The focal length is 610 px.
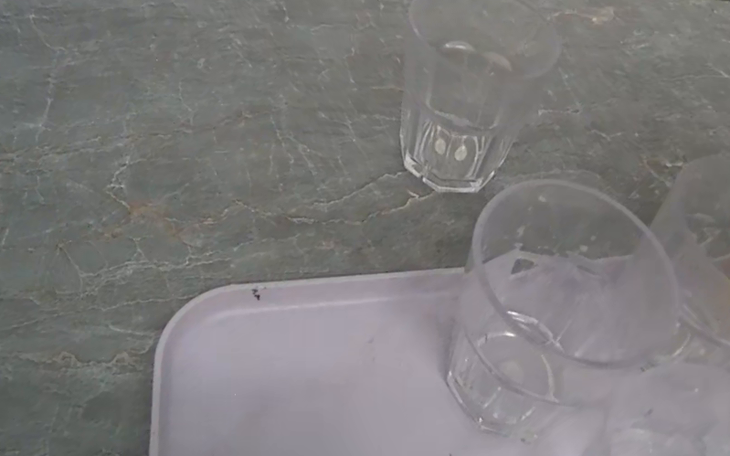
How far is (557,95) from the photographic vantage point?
44.7cm

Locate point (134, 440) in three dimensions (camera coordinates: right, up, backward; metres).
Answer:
(-0.095, -0.083, -0.269)

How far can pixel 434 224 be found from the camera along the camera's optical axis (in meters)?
0.359

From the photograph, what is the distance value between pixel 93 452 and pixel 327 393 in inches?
3.82

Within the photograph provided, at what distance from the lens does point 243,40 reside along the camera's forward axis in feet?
1.433

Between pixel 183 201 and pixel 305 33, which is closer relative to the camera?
pixel 183 201

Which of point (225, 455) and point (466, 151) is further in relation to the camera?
point (466, 151)

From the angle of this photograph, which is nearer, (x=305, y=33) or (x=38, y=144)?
(x=38, y=144)

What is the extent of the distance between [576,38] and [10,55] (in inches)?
15.94

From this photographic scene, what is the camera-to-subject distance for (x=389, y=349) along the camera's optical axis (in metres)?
0.304

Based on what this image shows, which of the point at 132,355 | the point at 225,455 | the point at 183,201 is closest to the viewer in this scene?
the point at 225,455

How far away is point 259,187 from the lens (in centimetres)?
35.9

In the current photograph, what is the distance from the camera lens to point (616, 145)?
422mm

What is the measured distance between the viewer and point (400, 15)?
0.481m

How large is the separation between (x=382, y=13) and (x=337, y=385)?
0.969 ft

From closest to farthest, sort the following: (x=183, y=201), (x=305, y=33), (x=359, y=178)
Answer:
(x=183, y=201), (x=359, y=178), (x=305, y=33)

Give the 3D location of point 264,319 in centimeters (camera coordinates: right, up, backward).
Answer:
(-4.7, -4.2, -30.5)

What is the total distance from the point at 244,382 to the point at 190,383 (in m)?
0.023

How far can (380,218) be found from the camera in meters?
0.357

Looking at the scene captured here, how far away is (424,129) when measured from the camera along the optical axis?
36.2cm

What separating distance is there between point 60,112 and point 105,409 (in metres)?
0.179

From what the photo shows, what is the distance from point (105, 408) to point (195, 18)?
0.876 feet

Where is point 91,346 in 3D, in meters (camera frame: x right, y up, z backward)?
(-0.121, -0.050, -0.293)
